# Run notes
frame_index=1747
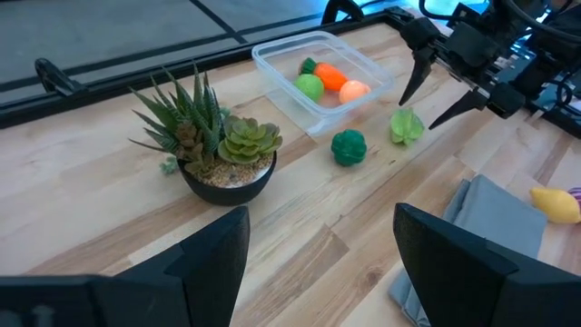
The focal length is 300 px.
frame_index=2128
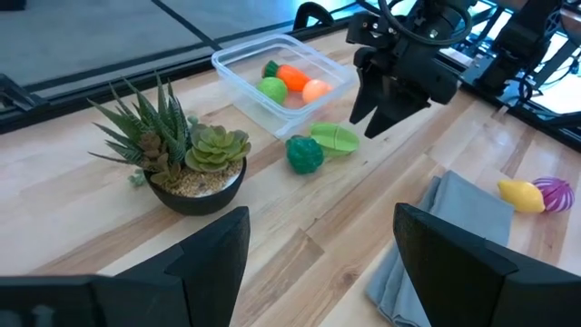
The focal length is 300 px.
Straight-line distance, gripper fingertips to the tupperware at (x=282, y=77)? 41.9 centimetres
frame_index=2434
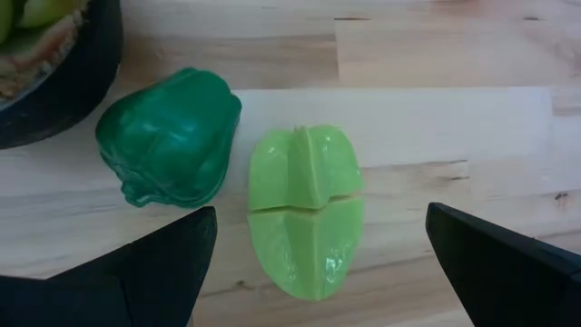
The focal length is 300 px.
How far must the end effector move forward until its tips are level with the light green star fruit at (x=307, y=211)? 0.7 centimetres
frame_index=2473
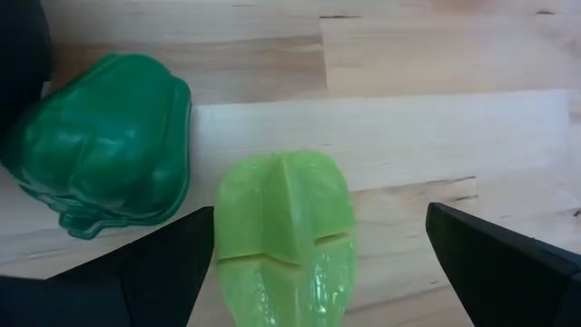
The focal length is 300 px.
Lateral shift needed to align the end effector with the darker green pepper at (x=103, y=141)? Left by 6.0 centimetres
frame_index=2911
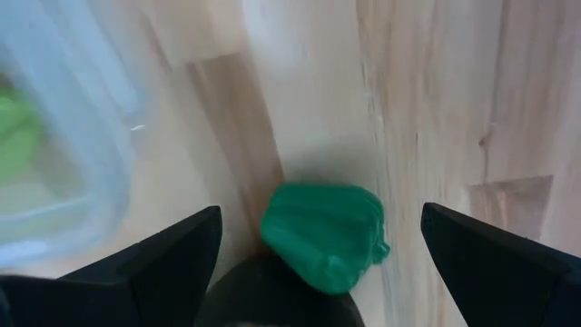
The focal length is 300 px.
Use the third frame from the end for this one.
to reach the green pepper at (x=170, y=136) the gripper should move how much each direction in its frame Left by 5.2 centimetres / up by 3.1 centimetres / forward by 0.1 centimetres
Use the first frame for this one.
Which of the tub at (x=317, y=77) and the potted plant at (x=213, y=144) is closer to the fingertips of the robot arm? The potted plant
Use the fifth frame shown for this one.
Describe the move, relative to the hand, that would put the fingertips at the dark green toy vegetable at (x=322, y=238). Right by 0.2 centimetres / down by 1.4 centimetres / forward by 0.7 centimetres
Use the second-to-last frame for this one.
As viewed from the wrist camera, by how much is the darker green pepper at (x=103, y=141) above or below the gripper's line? Up by 3.5 centimetres
